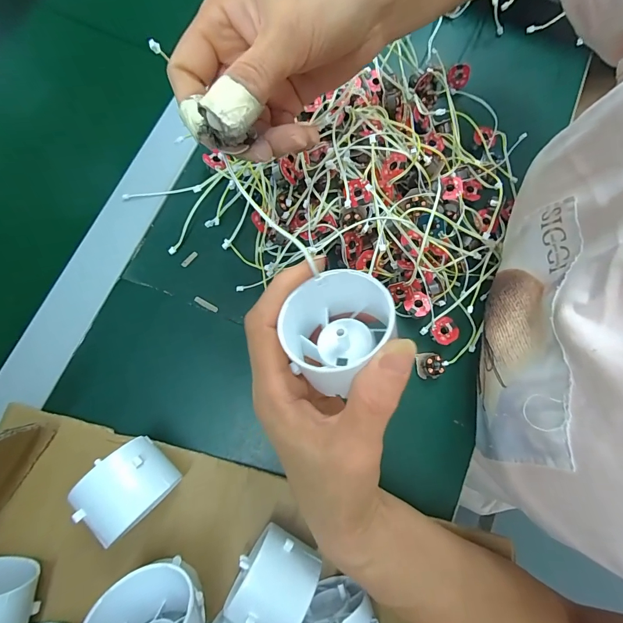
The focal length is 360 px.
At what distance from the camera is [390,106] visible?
0.957 feet

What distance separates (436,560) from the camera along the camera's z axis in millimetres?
189

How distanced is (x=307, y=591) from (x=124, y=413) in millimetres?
162

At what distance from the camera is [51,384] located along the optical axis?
9.94 inches

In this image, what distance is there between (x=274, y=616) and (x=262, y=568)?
2.2 centimetres

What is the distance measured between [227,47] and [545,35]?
0.343 metres

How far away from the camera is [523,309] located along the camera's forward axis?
0.709ft

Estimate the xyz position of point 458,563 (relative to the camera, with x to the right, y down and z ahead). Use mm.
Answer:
(79, 136, 192)

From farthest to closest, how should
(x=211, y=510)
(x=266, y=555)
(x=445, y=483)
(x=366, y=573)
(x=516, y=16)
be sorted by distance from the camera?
(x=516, y=16) > (x=445, y=483) > (x=211, y=510) > (x=266, y=555) > (x=366, y=573)

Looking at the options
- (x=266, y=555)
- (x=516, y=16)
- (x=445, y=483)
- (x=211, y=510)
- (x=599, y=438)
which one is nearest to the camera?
(x=599, y=438)

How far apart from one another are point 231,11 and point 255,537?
29.0cm

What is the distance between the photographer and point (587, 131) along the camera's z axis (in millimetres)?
186

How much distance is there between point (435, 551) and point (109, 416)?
22.1 cm

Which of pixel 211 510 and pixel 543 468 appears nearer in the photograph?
pixel 543 468

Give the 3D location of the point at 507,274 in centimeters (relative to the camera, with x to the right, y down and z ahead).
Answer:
(12.4, -2.3, 22.8)

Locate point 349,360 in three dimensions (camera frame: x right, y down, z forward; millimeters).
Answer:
(18, 23, 168)

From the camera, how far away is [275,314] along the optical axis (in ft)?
0.530

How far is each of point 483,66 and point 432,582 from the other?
1.452 ft

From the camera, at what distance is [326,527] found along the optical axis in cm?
16.6

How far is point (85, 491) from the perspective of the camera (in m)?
0.194

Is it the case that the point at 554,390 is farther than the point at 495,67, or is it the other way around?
the point at 495,67

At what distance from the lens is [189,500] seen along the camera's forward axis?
0.765 ft

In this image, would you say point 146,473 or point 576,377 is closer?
point 576,377
